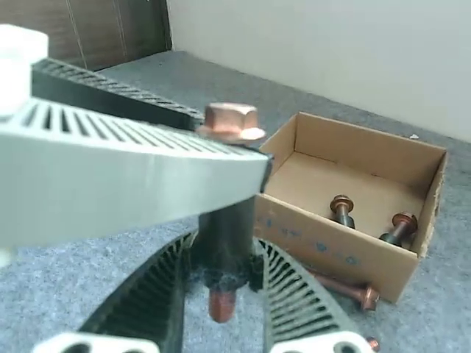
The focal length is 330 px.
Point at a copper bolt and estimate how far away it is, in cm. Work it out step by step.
Position in the image: (229, 123)
Endpoints: (230, 143), (232, 103)
Size in the image = √((232 − 230)² + (143 − 103)²) = 40 px
Actual size ≈ 1.2 cm
Distance = focal length × actual size / size in the image = 330 × 1.2 / 40 = 9.9 cm
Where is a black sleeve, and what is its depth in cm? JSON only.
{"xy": [221, 236], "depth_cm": 10.3}
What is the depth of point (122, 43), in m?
0.694
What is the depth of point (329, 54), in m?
0.484
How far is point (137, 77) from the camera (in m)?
0.637
